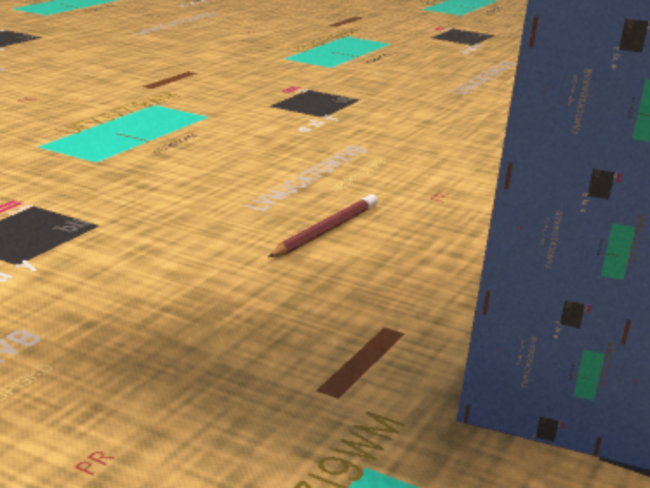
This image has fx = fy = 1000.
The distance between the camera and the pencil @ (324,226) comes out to 607 millimeters.
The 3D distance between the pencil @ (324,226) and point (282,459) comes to 234 millimeters.
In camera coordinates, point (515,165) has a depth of 384 millimeters.
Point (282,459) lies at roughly 394 millimeters from the camera.
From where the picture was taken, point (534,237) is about 391 millimeters away.
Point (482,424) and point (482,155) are 385 millimeters apart.
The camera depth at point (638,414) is 403 millimeters.
